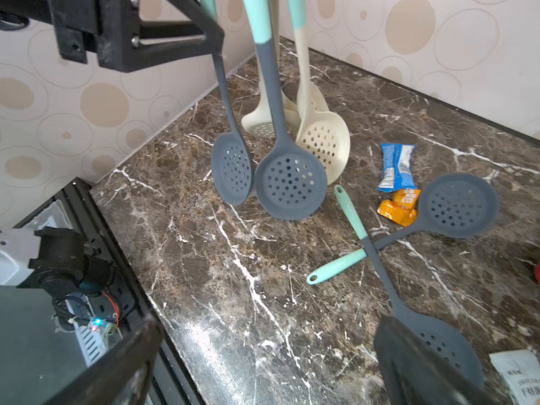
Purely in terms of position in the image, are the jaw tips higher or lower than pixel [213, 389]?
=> higher
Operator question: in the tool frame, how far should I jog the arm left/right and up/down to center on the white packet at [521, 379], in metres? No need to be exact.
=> right by 0.32; down by 0.23
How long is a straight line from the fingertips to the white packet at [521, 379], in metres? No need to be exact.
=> 0.40
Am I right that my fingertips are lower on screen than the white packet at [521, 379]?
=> no
